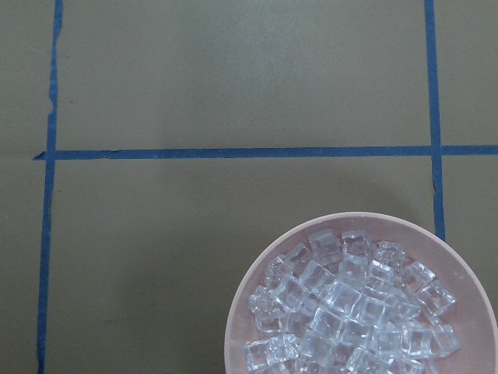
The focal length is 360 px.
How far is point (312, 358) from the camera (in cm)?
30.4
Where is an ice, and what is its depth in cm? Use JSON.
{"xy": [434, 298], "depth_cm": 30.6}
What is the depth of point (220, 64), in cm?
38.6
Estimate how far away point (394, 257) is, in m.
0.315
